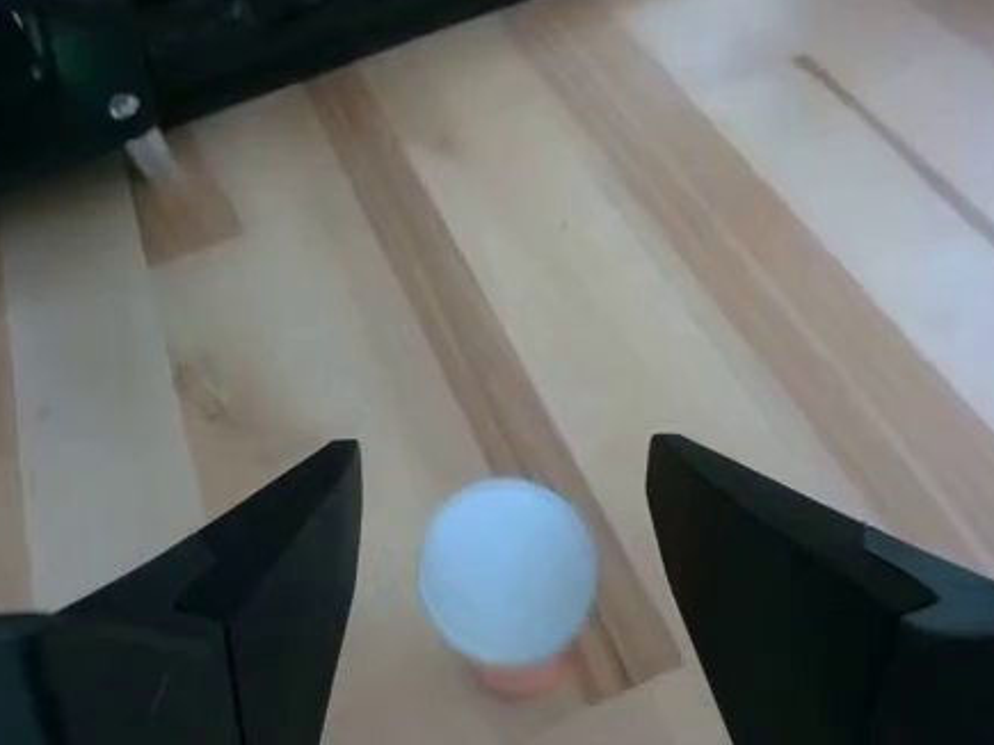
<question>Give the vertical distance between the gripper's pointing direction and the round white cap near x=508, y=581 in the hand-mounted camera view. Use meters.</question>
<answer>Shift 0.012 meters down to line up.</answer>
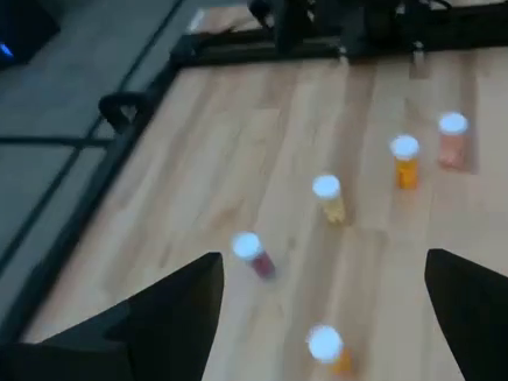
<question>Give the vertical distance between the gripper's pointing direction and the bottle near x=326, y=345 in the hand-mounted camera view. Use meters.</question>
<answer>Shift 0.151 meters down to line up.</answer>
